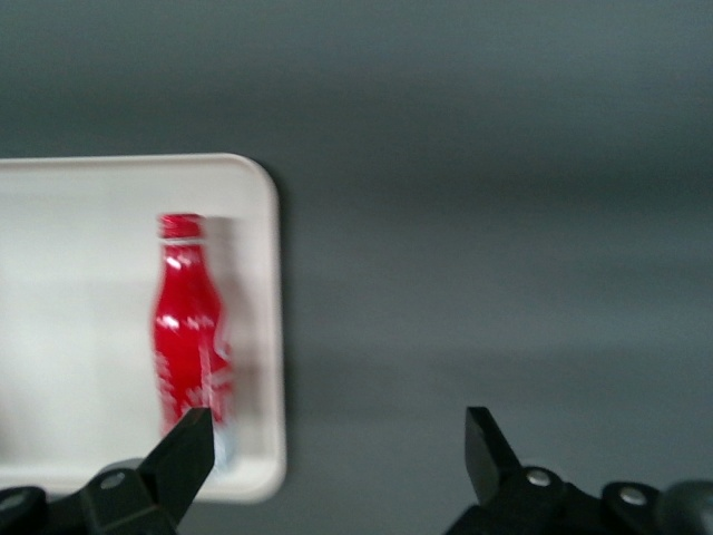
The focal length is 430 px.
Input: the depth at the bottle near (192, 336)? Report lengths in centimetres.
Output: approx. 30.5 cm
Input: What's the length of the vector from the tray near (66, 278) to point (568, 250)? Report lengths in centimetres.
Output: approx. 39.2 cm
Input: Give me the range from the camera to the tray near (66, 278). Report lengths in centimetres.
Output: approx. 34.1 cm
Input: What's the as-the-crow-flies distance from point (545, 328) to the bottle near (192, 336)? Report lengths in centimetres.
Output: approx. 26.0 cm
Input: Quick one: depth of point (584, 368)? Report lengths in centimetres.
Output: approx. 32.5 cm
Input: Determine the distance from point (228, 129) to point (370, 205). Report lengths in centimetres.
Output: approx. 12.1 cm
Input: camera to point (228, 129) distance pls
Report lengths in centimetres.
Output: approx. 32.3 cm
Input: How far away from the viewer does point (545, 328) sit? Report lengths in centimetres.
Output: approx. 32.4 cm
